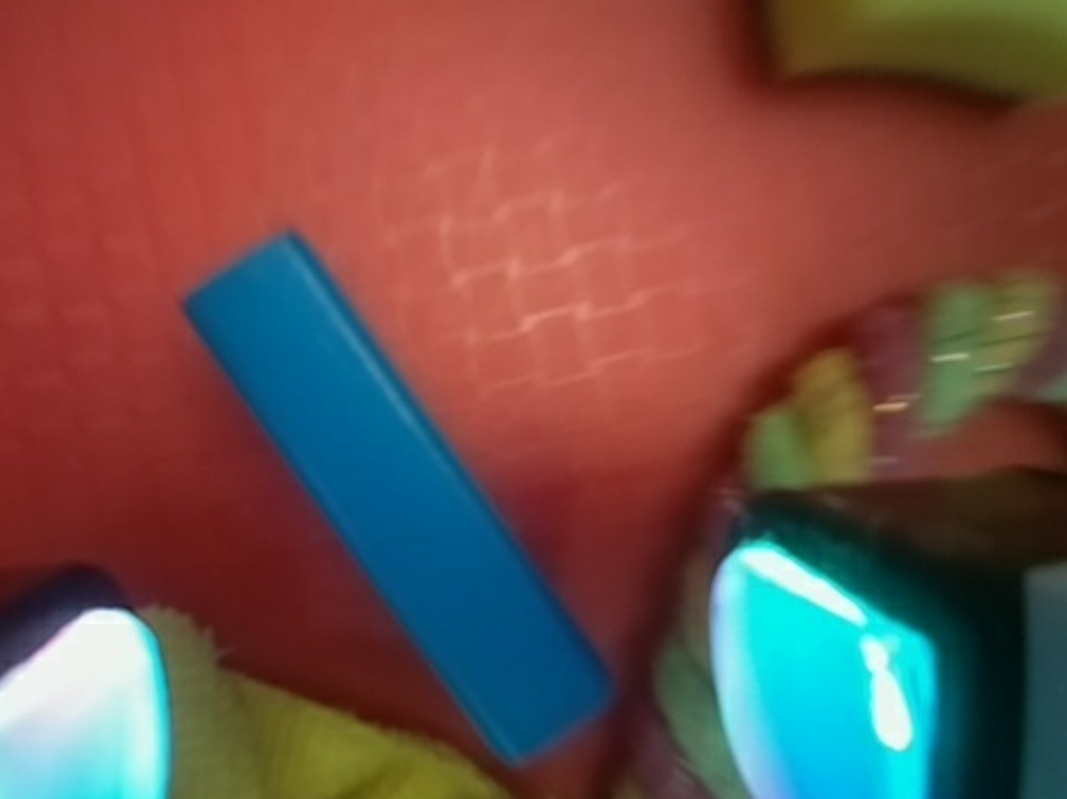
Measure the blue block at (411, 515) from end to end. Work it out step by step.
Actual span ≈ 7.5 cm
Edge pixels: (236, 266), (565, 733)
Span in pixels = √((565 − 236)² + (733 − 266)²) = 571 px
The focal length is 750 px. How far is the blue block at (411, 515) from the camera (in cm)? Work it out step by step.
Depth = focal length × actual span / span in pixels = 750 × 7.5 / 571 = 9.9 cm
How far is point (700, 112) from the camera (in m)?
0.109
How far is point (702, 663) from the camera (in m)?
0.100
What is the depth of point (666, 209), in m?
0.109
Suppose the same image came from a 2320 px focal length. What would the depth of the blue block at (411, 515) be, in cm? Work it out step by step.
Depth = focal length × actual span / span in pixels = 2320 × 7.5 / 571 = 30.5 cm
